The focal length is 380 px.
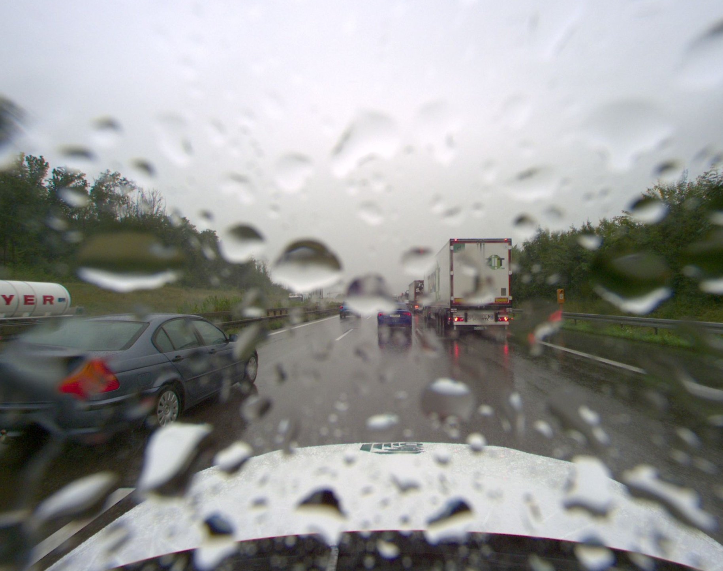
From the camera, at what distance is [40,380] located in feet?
11.7

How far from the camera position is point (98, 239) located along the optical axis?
80.0 metres

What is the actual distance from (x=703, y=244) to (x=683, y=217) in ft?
8.28

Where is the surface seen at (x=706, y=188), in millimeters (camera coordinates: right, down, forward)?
(14022, -3890, 14719)

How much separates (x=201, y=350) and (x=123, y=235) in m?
82.9

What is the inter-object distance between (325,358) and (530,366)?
96.3ft

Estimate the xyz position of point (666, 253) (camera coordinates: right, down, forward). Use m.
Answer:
(14.32, -1.46, 17.03)

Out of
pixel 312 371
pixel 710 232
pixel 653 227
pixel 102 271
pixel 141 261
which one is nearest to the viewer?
pixel 710 232

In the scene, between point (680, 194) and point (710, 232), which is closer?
point (710, 232)

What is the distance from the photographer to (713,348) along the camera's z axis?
9.83 metres

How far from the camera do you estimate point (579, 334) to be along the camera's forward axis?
17.3m

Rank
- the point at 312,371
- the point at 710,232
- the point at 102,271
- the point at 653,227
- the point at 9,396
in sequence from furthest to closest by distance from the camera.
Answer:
the point at 102,271
the point at 312,371
the point at 653,227
the point at 710,232
the point at 9,396

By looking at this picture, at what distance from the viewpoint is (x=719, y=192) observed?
14286 millimetres

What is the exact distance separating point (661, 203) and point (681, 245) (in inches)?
156

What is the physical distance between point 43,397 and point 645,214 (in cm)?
2443

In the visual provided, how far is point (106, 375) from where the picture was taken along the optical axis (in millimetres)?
3664

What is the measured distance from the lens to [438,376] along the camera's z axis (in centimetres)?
1566

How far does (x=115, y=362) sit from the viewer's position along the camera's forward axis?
147 inches

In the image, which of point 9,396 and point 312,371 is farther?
point 312,371

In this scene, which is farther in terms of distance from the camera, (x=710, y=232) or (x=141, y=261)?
(x=141, y=261)

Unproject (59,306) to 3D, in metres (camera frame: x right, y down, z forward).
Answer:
(-17.86, 1.24, 24.13)

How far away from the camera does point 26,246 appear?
254ft

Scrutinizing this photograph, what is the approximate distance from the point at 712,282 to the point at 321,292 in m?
33.3
